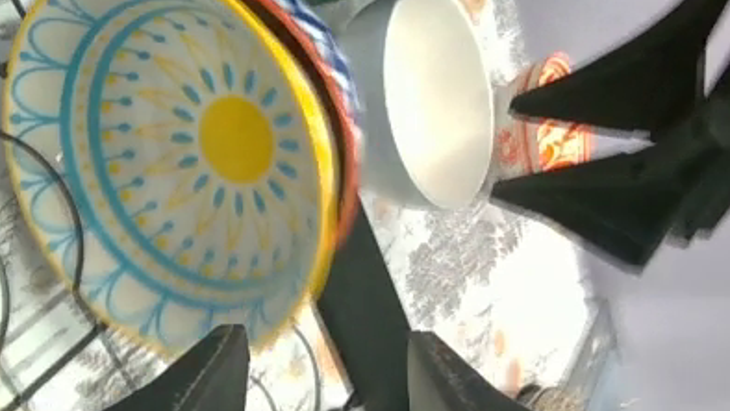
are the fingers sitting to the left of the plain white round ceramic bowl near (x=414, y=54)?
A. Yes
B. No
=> A. Yes
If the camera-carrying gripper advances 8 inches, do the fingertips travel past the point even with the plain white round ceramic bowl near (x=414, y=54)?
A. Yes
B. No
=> B. No
